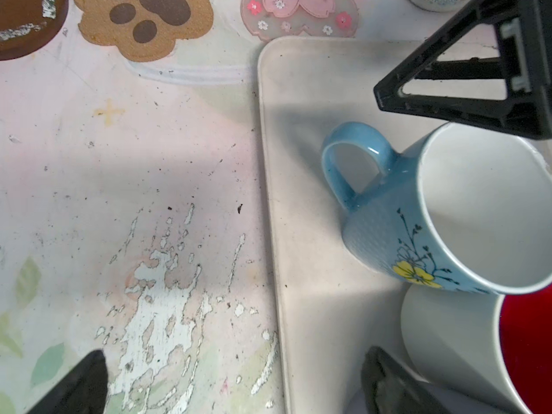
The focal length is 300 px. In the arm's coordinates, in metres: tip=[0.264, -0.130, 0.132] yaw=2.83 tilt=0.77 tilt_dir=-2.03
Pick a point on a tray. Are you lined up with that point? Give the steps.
Tray: pixel (306, 314)
Where the gripper would land if it went straight down: (207, 318)
Gap right in the picture ≈ 0.073 m
Gap up in the picture ≈ 0.001 m
Picture right, in the arm's axes = (cos(yaw), sin(yaw)) = (cos(2.83), sin(2.83)) = (-0.952, 0.307)
Picture up, in the arm's axes = (-sin(yaw), cos(yaw)) = (-0.307, -0.952)
Move = gap right × picture right + gap up × picture up = 0.073 × (-0.952, 0.307) + 0.001 × (-0.307, -0.952) = (-0.070, 0.021) m
Target = tip + move = (0.264, -0.130) + (-0.070, 0.021) = (0.194, -0.109) m
Length of the move = √((-0.070)² + 0.021²) = 0.073 m
Lined up (within 0.02 m)? 0.073 ≥ 0.02, so no
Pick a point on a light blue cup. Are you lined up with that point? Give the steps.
Light blue cup: pixel (384, 231)
Where the gripper would land if it went straight down: (207, 318)
Gap right in the picture ≈ 0.099 m
Gap up in the picture ≈ 0.049 m
Picture right, in the arm's axes = (cos(yaw), sin(yaw)) = (cos(2.83), sin(2.83)) = (-0.952, 0.307)
Picture up, in the arm's axes = (-sin(yaw), cos(yaw)) = (-0.307, -0.952)
Move = gap right × picture right + gap up × picture up = 0.099 × (-0.952, 0.307) + 0.049 × (-0.307, -0.952) = (-0.109, -0.016) m
Target = tip + move = (0.264, -0.130) + (-0.109, -0.016) = (0.155, -0.146) m
Length of the move = √((-0.109)² + (-0.016)²) = 0.110 m
Lined up (within 0.02 m)? 0.110 ≥ 0.02, so no
